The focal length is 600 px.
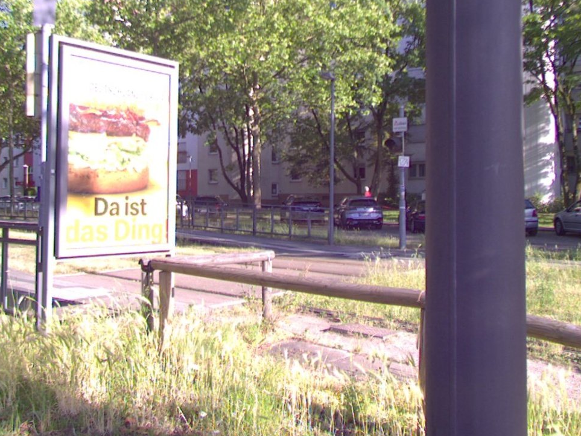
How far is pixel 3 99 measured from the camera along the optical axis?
111 ft

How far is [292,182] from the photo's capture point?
53160mm

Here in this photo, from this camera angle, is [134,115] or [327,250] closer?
[134,115]

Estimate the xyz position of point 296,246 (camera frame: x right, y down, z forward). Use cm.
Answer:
(14, 72, 1640)

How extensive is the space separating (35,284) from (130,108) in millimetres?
4334

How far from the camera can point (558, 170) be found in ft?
130

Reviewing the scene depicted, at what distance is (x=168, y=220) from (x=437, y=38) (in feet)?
14.6

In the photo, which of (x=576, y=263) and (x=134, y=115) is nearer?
(x=134, y=115)

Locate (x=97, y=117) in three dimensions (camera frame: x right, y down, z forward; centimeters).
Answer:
(-179, -90, 543)

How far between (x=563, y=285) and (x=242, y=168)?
1448 inches

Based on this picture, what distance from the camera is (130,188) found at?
5787 mm

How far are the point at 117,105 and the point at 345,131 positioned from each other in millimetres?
34987

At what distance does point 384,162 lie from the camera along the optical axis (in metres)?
44.5

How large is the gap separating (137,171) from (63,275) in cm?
532

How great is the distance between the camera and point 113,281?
963cm

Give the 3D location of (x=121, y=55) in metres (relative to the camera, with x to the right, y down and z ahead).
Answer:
(-1.63, -1.51, 5.64)

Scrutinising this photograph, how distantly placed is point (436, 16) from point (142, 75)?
14.3 ft

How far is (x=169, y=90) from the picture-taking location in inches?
241

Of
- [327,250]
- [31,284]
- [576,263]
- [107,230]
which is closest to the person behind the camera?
[107,230]

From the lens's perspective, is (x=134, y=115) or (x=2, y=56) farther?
(x=2, y=56)

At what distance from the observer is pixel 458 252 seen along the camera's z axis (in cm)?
1456

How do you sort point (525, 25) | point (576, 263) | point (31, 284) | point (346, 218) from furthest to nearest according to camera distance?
point (346, 218), point (576, 263), point (31, 284), point (525, 25)

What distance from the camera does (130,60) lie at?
18.7 feet
